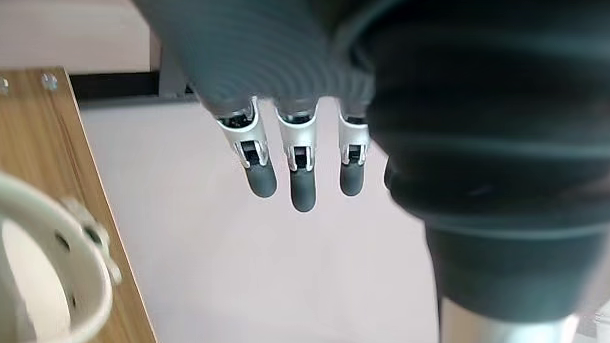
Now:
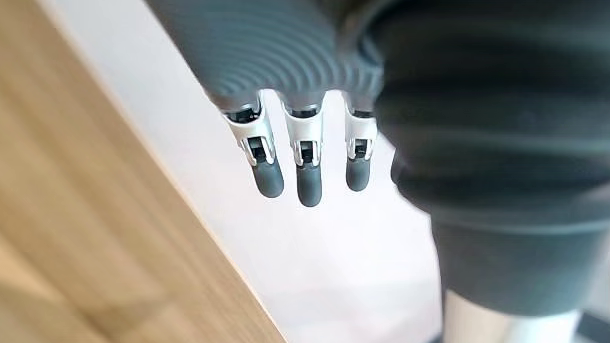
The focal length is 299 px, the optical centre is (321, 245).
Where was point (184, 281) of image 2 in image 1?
out of view
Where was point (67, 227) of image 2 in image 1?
out of view
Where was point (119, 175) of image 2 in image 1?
out of view
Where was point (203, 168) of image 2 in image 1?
out of view
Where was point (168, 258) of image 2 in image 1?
out of view
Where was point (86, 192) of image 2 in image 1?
out of view
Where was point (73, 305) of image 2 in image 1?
out of view
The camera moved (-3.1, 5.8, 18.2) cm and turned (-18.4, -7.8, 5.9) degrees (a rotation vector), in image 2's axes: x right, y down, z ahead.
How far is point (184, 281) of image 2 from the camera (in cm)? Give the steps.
Match in image 1: out of view, so can't triangulate
Estimated depth: about 11.7 cm
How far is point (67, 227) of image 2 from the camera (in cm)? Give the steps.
Match in image 1: out of view, so can't triangulate
Estimated depth: about 9.5 cm
